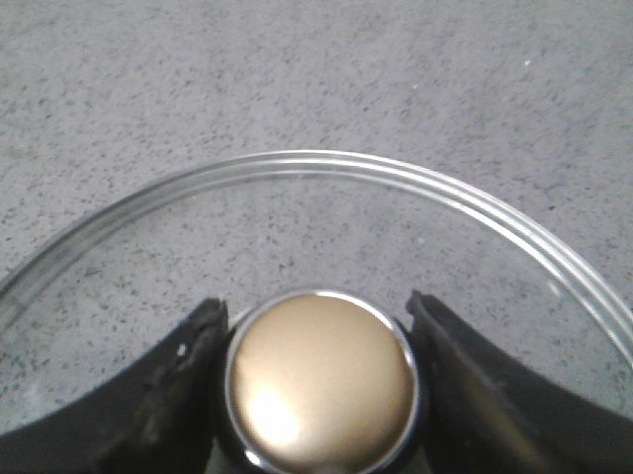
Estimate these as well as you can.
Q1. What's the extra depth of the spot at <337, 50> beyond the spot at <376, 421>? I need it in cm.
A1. 23.4 cm.

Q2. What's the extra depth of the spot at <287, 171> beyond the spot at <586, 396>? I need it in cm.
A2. 6.4 cm.

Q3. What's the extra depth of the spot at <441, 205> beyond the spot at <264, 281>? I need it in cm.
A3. 3.5 cm.

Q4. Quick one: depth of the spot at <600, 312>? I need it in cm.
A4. 20.0 cm.

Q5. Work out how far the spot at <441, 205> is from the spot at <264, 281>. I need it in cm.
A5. 9.4 cm.

